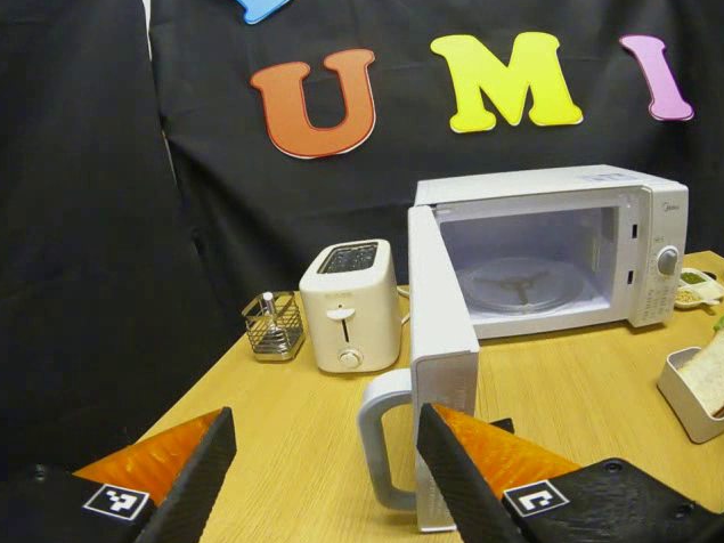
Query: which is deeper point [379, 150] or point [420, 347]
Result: Point [379, 150].
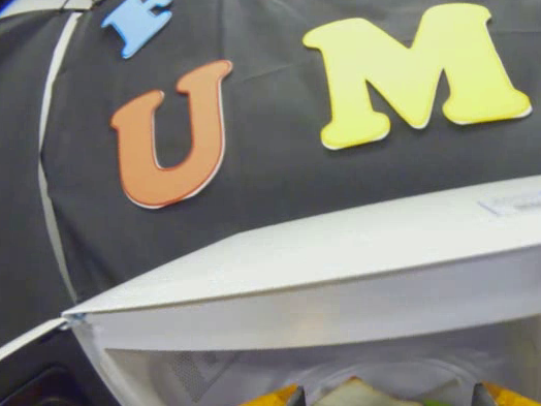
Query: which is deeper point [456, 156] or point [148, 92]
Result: Point [148, 92].
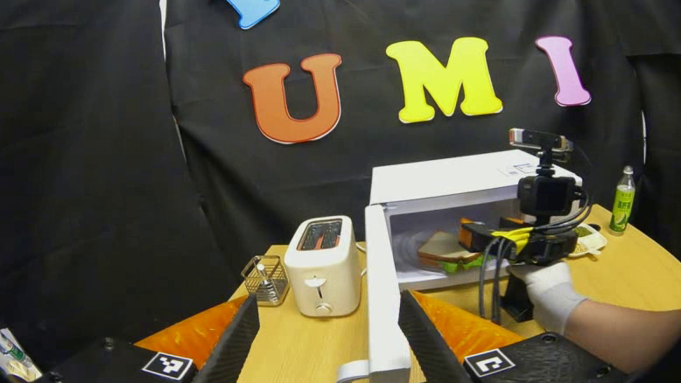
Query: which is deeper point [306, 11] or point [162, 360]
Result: Point [306, 11].
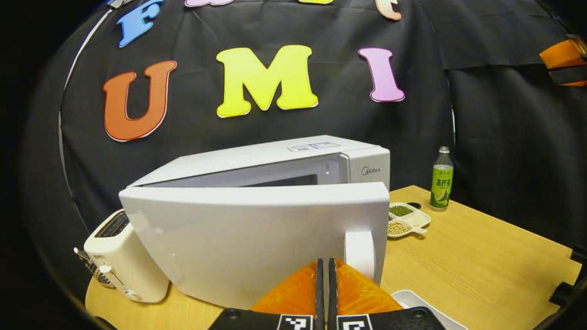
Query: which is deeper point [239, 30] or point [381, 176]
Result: Point [239, 30].
